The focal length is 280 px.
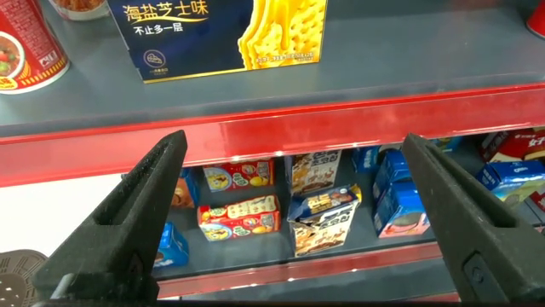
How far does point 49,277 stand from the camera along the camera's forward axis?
0.210ft

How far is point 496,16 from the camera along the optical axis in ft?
1.007

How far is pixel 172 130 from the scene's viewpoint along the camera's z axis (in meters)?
0.223

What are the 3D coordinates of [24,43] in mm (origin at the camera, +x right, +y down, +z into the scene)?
(-195, -90, 217)

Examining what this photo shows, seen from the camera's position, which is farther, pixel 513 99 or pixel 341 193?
pixel 341 193

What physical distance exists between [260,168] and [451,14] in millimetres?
405

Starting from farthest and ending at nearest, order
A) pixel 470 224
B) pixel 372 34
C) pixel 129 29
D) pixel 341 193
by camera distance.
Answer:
pixel 341 193 → pixel 372 34 → pixel 129 29 → pixel 470 224

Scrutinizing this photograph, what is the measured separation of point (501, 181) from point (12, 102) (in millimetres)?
705

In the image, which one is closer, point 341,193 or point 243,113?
point 243,113

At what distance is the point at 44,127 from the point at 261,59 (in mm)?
182

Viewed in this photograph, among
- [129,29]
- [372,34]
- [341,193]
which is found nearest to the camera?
[129,29]

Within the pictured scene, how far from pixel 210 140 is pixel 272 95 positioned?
62mm

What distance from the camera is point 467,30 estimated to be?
11.39 inches

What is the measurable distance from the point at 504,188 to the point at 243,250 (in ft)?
1.670

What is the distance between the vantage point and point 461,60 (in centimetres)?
25.6

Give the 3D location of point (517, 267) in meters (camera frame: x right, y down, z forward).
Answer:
(0.058, 0.026, 0.064)

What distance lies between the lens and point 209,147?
230 mm

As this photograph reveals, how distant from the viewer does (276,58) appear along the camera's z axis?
0.248 meters

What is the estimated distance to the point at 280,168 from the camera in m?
0.643

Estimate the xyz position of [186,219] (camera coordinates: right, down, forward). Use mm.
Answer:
(-178, 132, 582)

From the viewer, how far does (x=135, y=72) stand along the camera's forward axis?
25.4 cm

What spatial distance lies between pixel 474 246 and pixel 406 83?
0.192 meters
